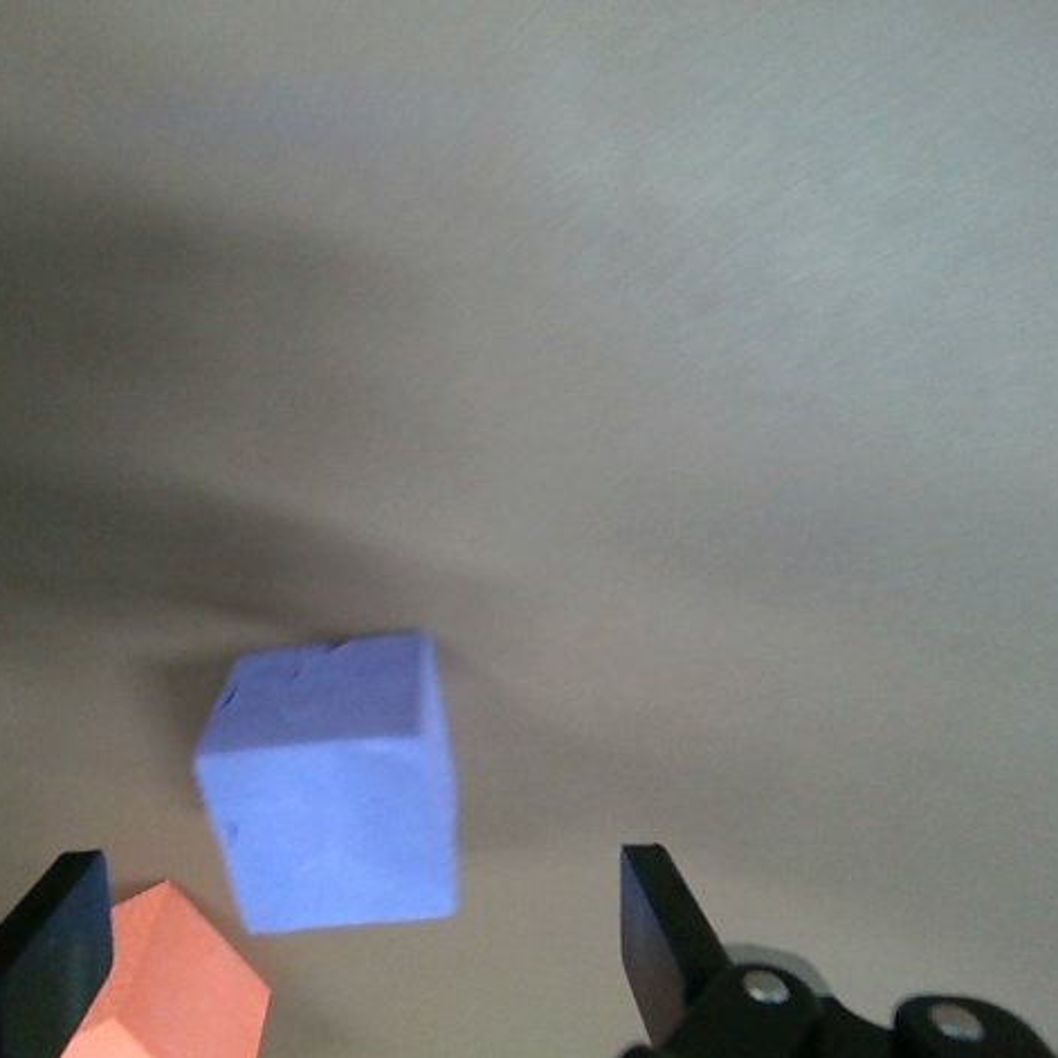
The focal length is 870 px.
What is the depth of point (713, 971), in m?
0.113
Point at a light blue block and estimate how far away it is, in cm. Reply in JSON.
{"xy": [322, 758], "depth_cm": 21.9}
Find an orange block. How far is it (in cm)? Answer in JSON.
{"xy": [178, 1011], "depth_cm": 27.9}
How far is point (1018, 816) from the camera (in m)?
0.290
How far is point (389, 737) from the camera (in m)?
0.218
